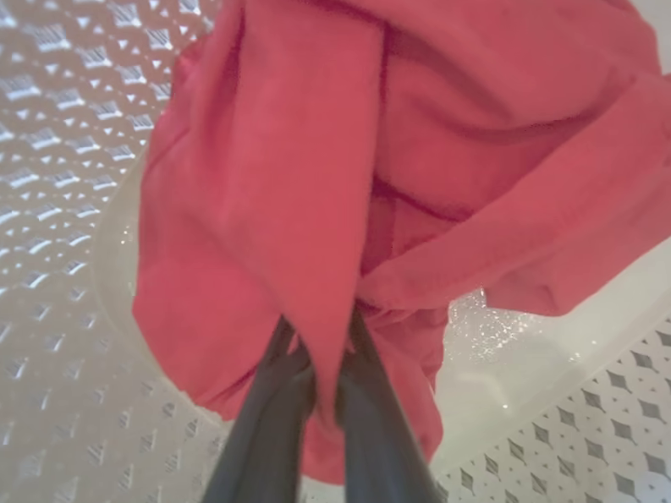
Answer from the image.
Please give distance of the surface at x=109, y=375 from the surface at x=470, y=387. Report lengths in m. Approx. 0.151 m.
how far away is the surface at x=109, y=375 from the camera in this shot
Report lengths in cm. Approx. 16.2 cm.
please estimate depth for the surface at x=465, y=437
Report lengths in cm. Approx. 18.9 cm.
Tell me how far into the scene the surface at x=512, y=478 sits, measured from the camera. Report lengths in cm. Approx. 17.2 cm.
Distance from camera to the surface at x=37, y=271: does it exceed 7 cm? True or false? True.
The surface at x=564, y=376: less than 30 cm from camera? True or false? True.
